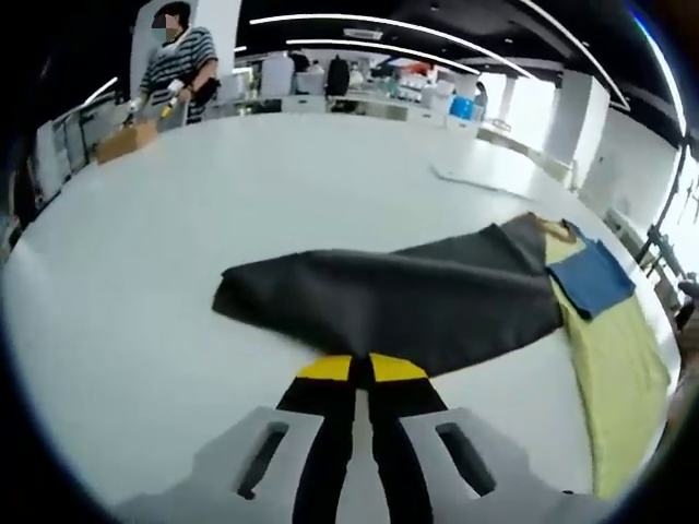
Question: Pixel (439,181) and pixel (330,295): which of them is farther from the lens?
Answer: pixel (439,181)

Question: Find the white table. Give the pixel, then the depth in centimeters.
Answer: (217,206), 24 centimetres

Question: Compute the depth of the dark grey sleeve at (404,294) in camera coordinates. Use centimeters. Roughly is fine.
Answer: 15

